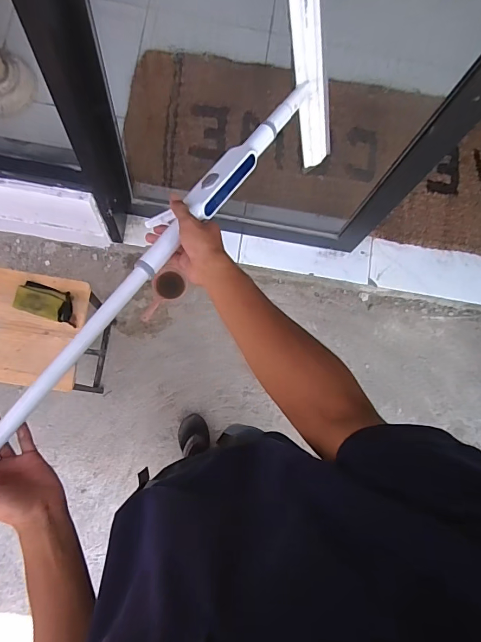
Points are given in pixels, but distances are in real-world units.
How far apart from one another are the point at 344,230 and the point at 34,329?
40.31 inches

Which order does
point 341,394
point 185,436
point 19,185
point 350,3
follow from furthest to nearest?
1. point 350,3
2. point 185,436
3. point 19,185
4. point 341,394

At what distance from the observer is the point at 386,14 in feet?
4.920

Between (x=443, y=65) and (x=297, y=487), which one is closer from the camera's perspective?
(x=297, y=487)

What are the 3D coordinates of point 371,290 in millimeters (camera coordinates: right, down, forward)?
(480, -99, 1533)

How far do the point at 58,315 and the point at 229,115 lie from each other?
1067mm

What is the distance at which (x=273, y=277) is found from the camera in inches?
60.33

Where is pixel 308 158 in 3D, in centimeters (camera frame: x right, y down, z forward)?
(12.6, -30.0, 81.2)

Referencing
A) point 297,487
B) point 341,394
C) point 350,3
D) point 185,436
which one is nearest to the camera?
point 297,487

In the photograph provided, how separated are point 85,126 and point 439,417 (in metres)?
1.490

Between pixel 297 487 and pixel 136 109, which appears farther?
pixel 136 109

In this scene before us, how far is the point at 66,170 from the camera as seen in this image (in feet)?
3.617

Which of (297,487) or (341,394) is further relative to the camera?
(341,394)

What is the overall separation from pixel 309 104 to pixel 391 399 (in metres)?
1.131

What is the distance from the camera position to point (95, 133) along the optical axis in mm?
1060

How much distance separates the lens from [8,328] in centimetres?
97.7

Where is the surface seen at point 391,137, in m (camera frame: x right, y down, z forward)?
(0.571, -0.686, 1.671)

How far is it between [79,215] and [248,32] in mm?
1008

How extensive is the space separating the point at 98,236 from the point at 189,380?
1.901ft

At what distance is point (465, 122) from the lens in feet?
2.994

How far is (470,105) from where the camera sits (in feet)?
2.876

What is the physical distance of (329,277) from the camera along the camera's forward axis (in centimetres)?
152.6

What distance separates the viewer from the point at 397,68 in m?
1.571
